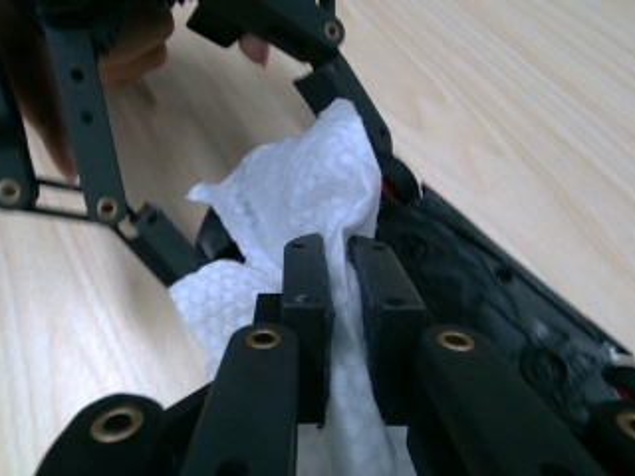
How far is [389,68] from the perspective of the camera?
0.219 m

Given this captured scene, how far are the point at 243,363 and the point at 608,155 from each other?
0.203m

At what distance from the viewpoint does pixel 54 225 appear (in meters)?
0.159

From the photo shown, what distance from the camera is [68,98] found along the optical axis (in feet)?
0.329

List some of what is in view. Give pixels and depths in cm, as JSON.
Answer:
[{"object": "white tissue", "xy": [298, 199], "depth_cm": 9.0}]

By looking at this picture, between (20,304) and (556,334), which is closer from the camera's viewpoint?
(556,334)

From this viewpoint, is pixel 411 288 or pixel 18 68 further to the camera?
pixel 18 68

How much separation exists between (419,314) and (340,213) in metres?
0.028

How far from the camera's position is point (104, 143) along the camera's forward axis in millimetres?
103

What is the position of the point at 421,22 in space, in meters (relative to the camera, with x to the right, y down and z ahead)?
(0.057, -0.119, 0.241)

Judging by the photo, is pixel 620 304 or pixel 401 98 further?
pixel 401 98

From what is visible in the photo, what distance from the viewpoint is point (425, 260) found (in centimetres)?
10.2

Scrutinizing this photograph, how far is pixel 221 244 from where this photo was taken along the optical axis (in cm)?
10.0

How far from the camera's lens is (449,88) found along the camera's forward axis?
21.4cm

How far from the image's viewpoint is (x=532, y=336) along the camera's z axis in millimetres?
90

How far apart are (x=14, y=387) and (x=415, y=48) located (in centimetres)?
22.9

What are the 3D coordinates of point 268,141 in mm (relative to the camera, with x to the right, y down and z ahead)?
(-22, -42, 188)

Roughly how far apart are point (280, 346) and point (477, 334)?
0.031 metres
